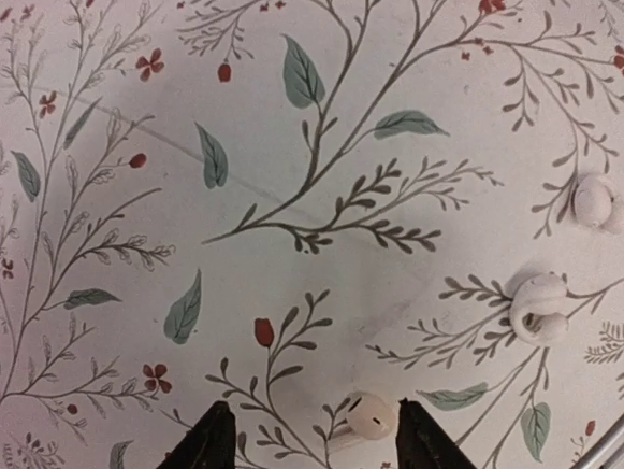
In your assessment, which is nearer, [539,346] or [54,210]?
[539,346]

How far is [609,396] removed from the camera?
0.385 feet

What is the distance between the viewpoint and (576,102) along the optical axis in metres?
0.12

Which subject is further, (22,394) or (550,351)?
(22,394)

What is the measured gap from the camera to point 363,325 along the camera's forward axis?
5.06 inches

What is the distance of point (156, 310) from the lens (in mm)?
137

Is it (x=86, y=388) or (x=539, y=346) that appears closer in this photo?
(x=539, y=346)

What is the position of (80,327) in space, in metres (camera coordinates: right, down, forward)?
(-0.107, 0.043, 0.142)

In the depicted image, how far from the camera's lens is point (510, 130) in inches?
4.75

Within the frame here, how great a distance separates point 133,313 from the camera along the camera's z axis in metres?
0.14

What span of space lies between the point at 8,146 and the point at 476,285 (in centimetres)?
23.2

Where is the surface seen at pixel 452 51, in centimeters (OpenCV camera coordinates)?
(5.4, -7.0, 12.2)

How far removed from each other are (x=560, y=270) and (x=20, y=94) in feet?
0.88

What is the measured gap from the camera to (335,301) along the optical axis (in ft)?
0.42

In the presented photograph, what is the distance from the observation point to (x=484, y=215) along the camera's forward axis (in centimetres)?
12.3

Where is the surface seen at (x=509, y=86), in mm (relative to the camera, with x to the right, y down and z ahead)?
(76, -57, 120)

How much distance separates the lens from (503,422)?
0.12m

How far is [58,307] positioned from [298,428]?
12.3cm

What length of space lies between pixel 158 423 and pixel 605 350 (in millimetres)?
199

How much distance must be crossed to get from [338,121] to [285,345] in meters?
0.08

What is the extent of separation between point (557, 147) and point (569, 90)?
0.088 feet
